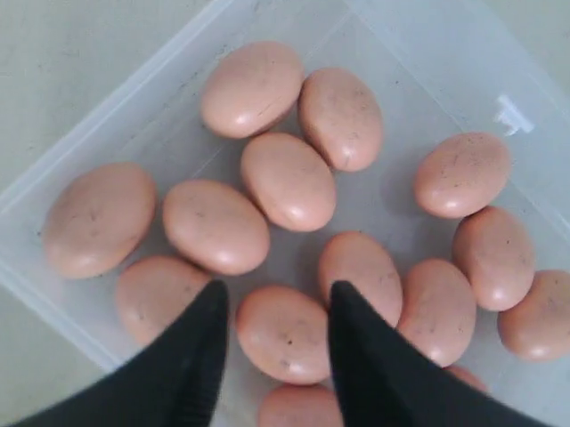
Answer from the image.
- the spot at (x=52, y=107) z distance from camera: 0.24 meters
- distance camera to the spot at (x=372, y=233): 0.27 meters
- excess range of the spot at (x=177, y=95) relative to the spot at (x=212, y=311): 0.15 meters
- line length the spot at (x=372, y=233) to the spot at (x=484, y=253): 0.06 meters
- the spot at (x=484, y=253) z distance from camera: 0.24 meters
